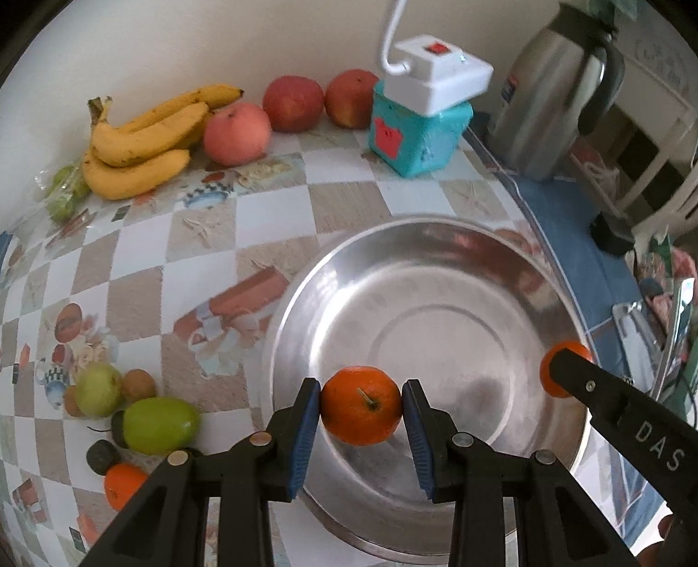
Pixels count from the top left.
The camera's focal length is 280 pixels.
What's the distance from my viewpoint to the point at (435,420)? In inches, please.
3 in
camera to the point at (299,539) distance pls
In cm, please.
12 cm
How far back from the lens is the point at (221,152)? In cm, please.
24 cm
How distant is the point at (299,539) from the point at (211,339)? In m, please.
0.15 m
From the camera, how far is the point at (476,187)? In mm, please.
276 mm
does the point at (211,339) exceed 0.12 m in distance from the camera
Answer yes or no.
yes
